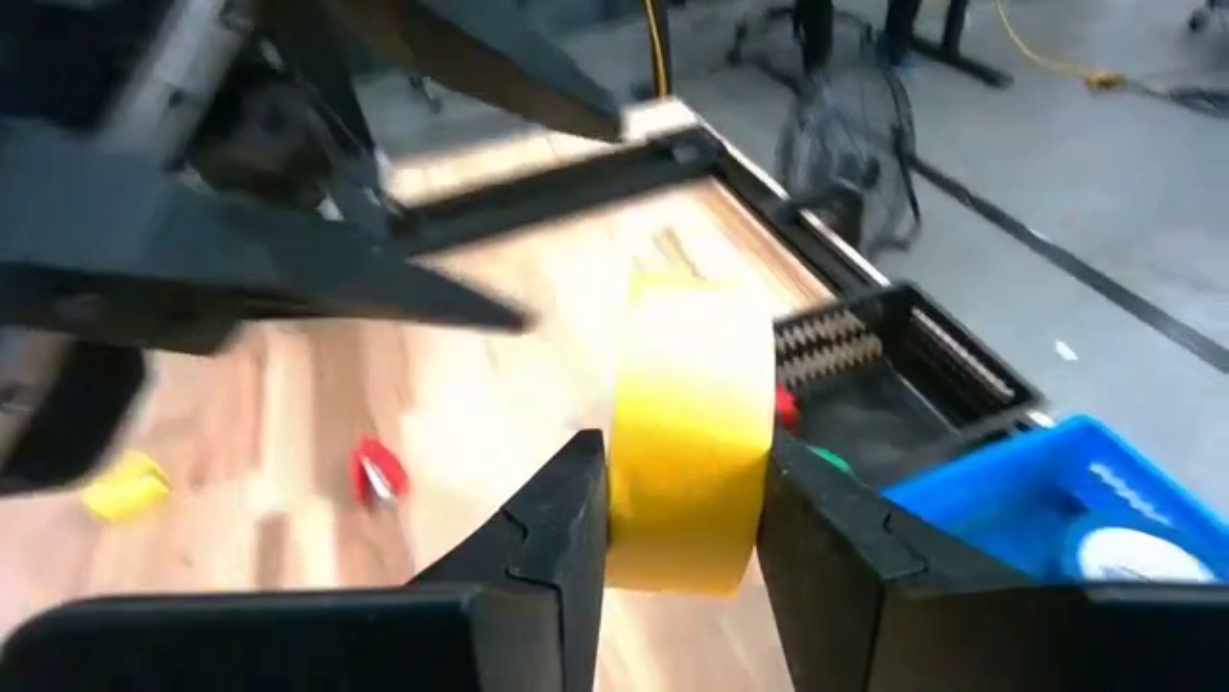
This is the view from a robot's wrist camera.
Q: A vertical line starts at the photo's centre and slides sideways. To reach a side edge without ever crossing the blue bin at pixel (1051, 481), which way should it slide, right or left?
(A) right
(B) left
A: (B) left
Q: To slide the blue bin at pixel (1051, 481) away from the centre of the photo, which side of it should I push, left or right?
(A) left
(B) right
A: (A) left
